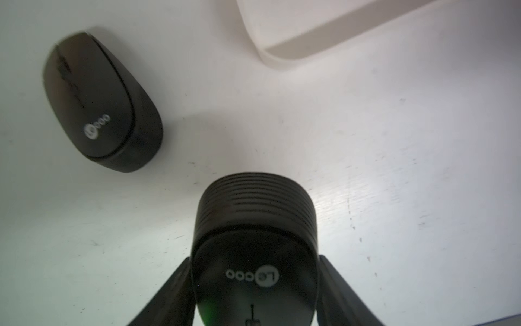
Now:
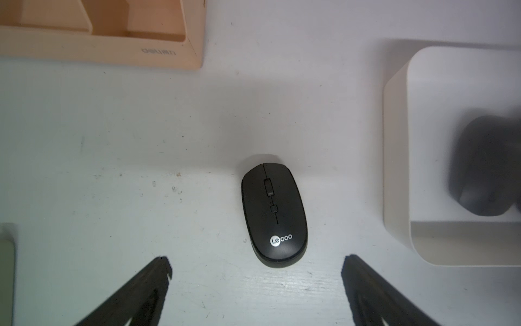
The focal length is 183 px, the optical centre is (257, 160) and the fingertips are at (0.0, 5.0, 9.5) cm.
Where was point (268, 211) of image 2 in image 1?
[71, 97]
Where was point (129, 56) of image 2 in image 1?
out of view
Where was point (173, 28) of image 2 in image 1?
out of view
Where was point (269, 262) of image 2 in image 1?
[111, 163]
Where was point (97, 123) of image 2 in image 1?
out of view
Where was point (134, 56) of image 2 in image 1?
out of view
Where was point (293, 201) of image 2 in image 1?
[96, 68]
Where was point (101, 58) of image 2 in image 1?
out of view
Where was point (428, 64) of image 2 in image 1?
out of view
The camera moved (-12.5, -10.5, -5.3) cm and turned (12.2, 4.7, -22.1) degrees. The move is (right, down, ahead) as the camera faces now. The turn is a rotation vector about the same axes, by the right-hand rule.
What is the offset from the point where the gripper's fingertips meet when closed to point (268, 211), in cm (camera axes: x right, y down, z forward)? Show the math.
Match in image 1: (71, 97)
Lens distortion: small
With the camera's turn undone = (71, 97) rotated by (-12.2, -4.7, 22.1) degrees = (88, 68)
Parallax in x = 88 - 268 = -180 px
Pixels from centre = 88 - 257 = -169 px
Depth = (focal length * move right - pixels from centre * move ahead) / parallax = (183 * (-12.5) - (-169) * (-5.3)) / (-180) = (-2287.5 - 895.7) / (-180) = -3183.2 / (-180) = 17.7 cm
Right of the camera ~ 1.1 cm
Down from the camera ~ 4.6 cm
From the fingertips = (right, down, depth) - fingertips = (1.1, 4.6, 17.7) - (0.0, 5.0, 9.5) = (1.1, -0.4, 8.2) cm
Between the fingers? no
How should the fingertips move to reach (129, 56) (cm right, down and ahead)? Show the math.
Match in image 1: out of view, so can't triangulate
Estimated depth ~ 18.1 cm
Right of the camera ~ -12.8 cm
Down from the camera ~ -9.7 cm
From the fingertips = (right, down, depth) - fingertips = (-12.8, -9.7, 18.1) - (0.0, 5.0, 9.5) = (-12.8, -14.7, 8.6) cm
Between the fingers? no
